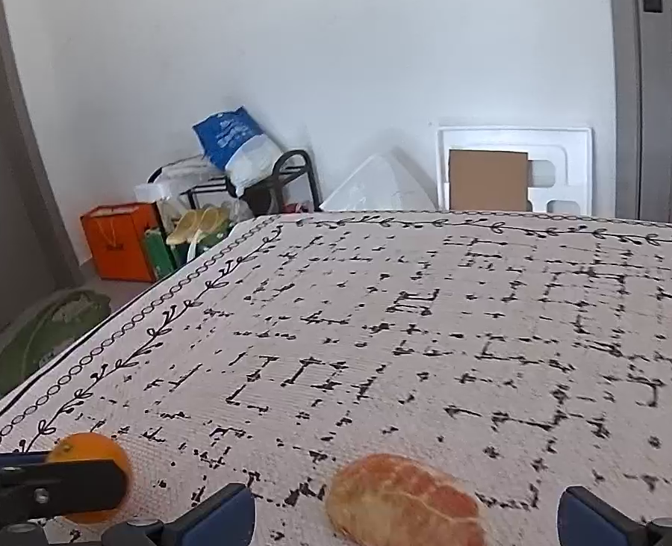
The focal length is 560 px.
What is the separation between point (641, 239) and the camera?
0.349m

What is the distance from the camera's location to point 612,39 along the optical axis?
1.266 metres

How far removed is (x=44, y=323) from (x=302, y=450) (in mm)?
2382

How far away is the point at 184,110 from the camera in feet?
6.725

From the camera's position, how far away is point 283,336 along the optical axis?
1.059 ft

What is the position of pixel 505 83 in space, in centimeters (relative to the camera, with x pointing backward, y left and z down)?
(-147.3, -46.1, -55.3)

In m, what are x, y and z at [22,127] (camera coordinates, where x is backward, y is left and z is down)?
(-2.223, 1.448, -0.716)

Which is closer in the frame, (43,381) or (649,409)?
(649,409)

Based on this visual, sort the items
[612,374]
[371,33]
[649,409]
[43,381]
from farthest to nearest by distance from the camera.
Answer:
[371,33]
[43,381]
[612,374]
[649,409]

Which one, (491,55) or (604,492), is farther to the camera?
(491,55)

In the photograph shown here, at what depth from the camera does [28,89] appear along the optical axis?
2212 mm

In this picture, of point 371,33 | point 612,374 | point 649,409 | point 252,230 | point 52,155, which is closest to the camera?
point 649,409

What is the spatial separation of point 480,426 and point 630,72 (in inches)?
55.55

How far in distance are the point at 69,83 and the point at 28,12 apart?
0.439 m

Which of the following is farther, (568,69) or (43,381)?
(568,69)

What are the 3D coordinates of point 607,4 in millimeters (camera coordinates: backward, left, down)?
(-1231, -680, -743)

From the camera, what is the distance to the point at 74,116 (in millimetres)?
2363

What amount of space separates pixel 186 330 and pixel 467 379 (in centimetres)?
19.6

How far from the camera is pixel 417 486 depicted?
0.178 meters

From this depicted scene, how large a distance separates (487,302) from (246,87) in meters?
1.770

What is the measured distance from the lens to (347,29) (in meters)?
1.629

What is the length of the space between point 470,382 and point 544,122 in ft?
4.624

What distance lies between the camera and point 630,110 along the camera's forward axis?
131.4 centimetres
